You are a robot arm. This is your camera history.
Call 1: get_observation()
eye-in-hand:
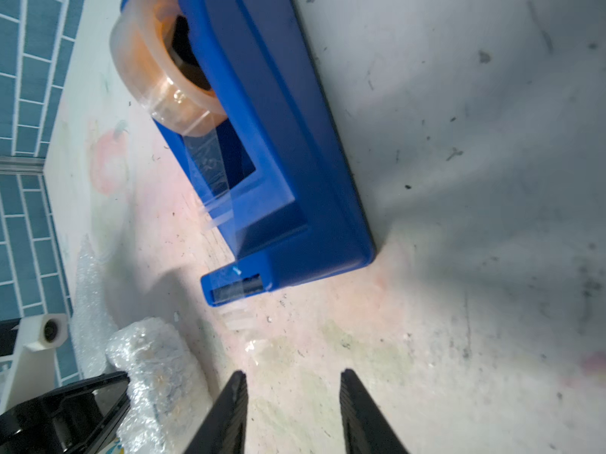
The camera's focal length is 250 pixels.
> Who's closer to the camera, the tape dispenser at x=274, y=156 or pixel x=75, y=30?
the tape dispenser at x=274, y=156
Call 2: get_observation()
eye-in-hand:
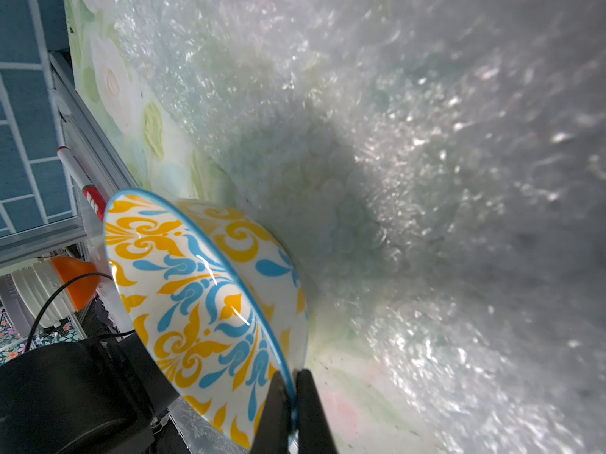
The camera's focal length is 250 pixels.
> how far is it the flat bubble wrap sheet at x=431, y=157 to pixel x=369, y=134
about 2.1 centimeters
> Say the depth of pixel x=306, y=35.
about 9.0 centimeters
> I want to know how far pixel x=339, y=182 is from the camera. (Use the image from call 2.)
about 10.1 centimeters
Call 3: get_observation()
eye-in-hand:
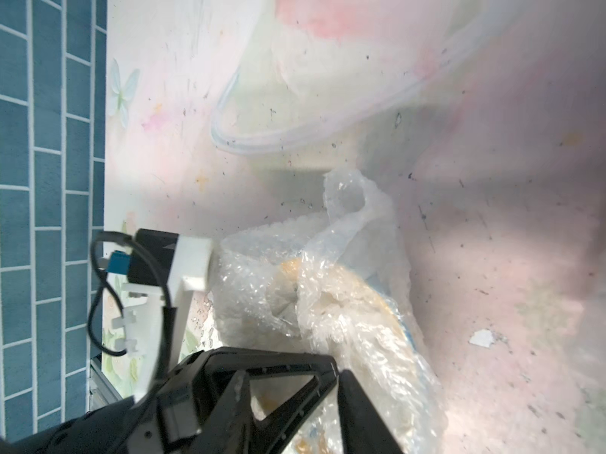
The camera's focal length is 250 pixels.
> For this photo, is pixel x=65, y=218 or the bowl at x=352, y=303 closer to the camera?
the bowl at x=352, y=303
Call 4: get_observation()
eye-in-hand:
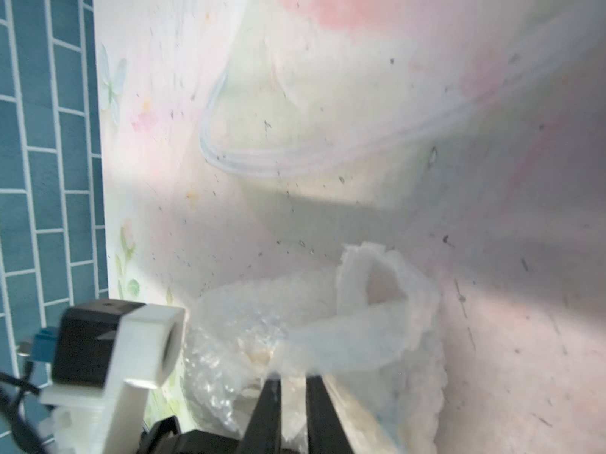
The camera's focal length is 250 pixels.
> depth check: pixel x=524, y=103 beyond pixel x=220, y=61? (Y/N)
N
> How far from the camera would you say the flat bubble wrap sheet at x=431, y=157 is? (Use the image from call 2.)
about 8.1 centimeters
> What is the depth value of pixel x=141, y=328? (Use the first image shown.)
about 21.2 centimeters
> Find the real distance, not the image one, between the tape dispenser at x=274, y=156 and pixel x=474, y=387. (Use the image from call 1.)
about 12.4 centimeters
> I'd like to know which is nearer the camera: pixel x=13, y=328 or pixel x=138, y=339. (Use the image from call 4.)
pixel x=138, y=339
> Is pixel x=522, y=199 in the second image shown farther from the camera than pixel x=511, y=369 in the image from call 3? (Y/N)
N
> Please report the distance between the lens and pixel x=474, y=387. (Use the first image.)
about 11.4 centimeters
